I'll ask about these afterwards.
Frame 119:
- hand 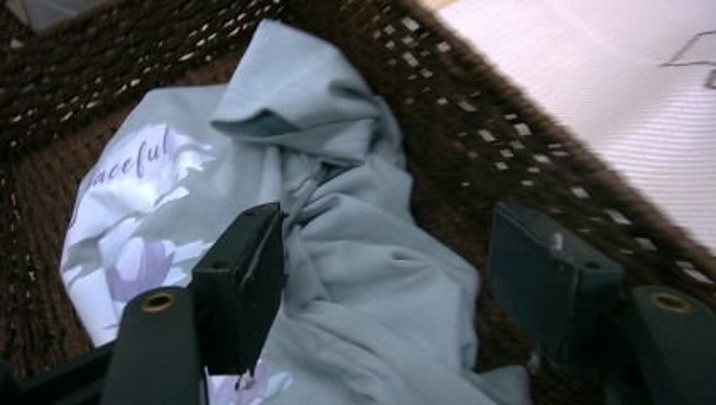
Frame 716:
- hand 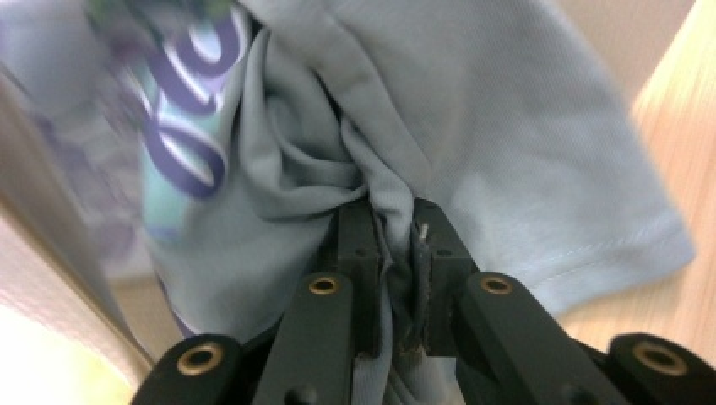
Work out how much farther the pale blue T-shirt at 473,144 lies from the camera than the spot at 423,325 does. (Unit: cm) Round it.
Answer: 2
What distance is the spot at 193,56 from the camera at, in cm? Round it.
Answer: 9
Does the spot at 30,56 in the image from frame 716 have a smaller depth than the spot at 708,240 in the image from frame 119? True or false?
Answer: True.
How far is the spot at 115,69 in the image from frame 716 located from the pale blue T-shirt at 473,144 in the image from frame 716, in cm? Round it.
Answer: 10
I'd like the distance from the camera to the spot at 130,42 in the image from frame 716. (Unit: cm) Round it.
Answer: 10
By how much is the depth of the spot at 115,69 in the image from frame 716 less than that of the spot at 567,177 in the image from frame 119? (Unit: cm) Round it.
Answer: 4
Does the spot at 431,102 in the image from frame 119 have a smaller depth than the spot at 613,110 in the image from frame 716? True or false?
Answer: False.
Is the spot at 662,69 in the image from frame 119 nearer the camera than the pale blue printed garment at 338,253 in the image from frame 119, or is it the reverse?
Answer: pale blue printed garment at 338,253 in the image from frame 119
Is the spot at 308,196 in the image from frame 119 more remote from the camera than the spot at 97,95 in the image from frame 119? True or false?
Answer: False.
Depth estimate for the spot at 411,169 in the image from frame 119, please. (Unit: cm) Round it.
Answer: 25
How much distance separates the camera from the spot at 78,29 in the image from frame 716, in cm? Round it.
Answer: 10
